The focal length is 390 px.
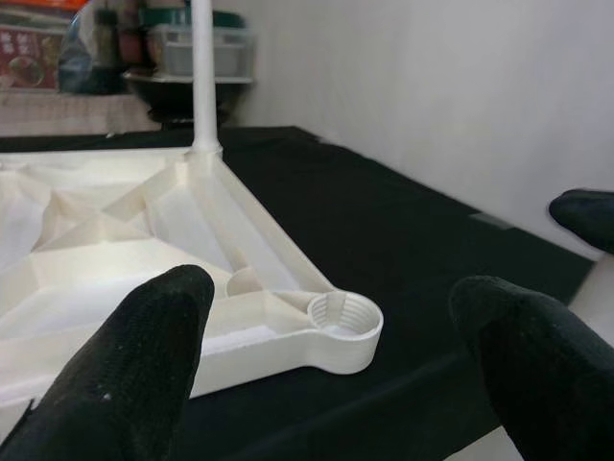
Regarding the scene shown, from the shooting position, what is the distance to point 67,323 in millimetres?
295

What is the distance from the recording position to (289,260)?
1.187ft

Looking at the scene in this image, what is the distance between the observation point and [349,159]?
787 millimetres

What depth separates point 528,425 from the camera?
0.074 meters

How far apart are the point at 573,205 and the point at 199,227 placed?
0.358 metres

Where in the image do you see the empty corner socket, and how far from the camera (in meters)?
[344,318], 0.292 meters

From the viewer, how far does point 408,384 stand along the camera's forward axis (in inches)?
10.77

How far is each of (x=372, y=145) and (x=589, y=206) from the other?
60.5 cm

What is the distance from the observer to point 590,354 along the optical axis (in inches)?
2.48

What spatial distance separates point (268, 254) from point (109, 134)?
60.0 centimetres

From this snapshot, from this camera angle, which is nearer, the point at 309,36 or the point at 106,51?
the point at 309,36

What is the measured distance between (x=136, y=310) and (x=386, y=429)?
246mm

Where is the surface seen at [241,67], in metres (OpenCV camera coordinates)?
(-0.199, -0.465, 1.110)

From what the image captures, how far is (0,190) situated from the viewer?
468 mm

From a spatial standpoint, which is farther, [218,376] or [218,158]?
[218,158]

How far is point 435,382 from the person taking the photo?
28.4 centimetres

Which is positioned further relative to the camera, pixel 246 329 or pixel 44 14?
pixel 44 14

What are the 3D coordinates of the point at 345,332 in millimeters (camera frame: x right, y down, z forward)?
(25, 74, 287)
